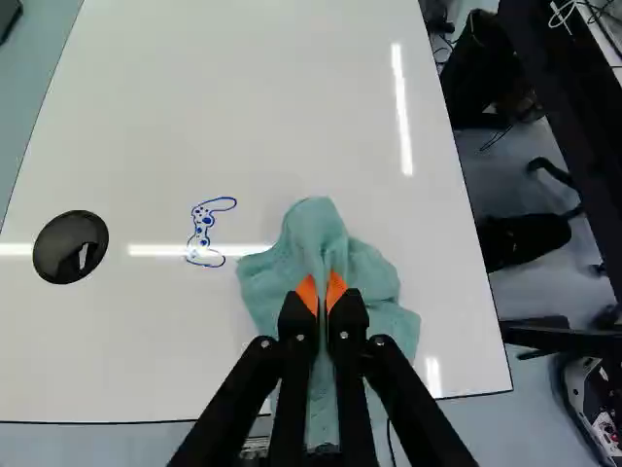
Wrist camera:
Question: is the camera less than 0.06 m away from pixel (335, 312)
Answer yes or no.
Answer: No.

Question: Find the depth of pixel (440, 28). Use metres. Roughly is fine.
Answer: Approx. 1.49 m.

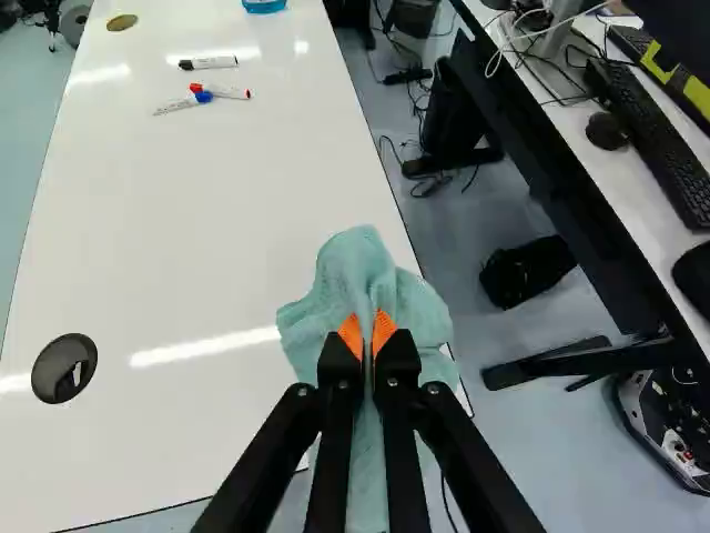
Question: is the camera less than 0.6 m away from pixel (97, 399)
Answer yes or no.
Answer: Yes.

Question: Find the depth of pixel (470, 46). Use metres. Roughly is fine.
Answer: Approx. 0.76 m.

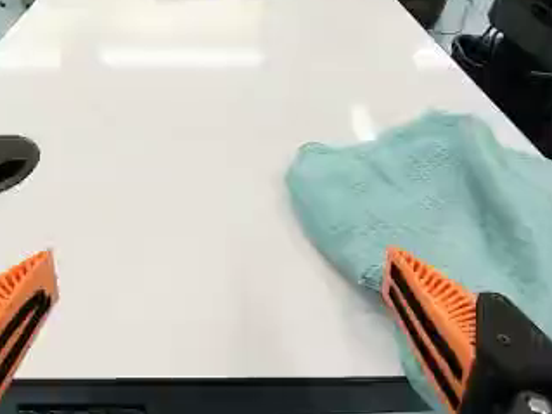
Question: is the camera less than 0.4 m away from pixel (243, 352)
Answer yes or no.
Answer: Yes.

Question: Find the depth of pixel (308, 189). Use metres. Roughly is fine.
Answer: Approx. 0.33 m.

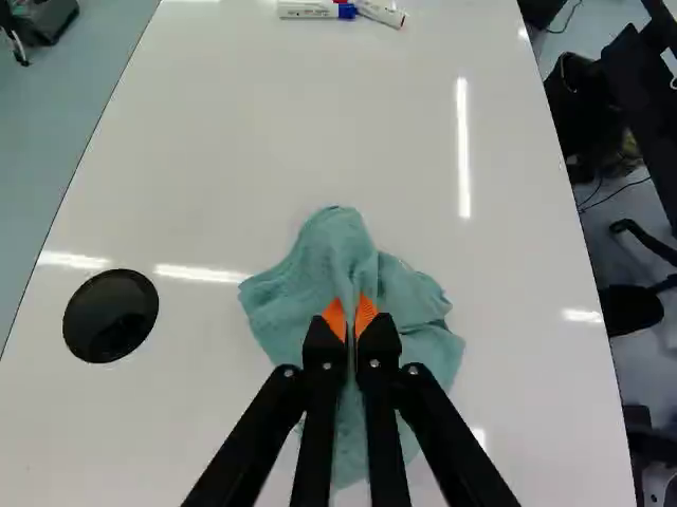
Question: is the camera less than 0.2 m away from pixel (462, 116)
Answer yes or no.
Answer: No.

Question: Find the depth of pixel (138, 377). Use metres. Roughly is fine.
Answer: Approx. 0.22 m.

